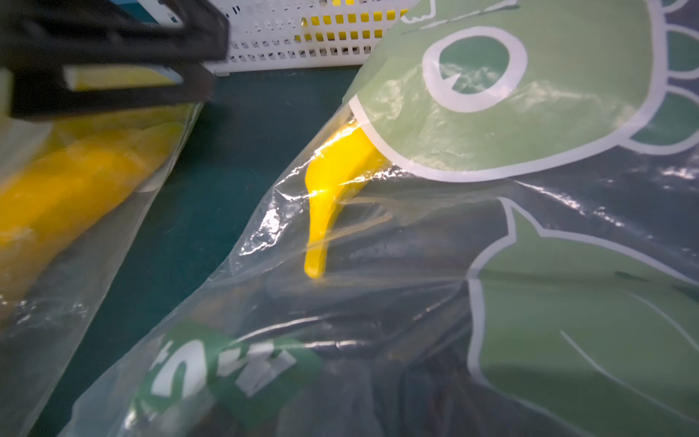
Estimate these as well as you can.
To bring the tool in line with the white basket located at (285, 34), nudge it left.
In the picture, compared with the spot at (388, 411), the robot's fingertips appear higher.
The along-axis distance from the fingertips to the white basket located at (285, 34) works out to 0.210 m.
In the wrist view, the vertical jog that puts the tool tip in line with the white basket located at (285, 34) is 0.122 m up.
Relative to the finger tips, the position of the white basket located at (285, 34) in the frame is higher.
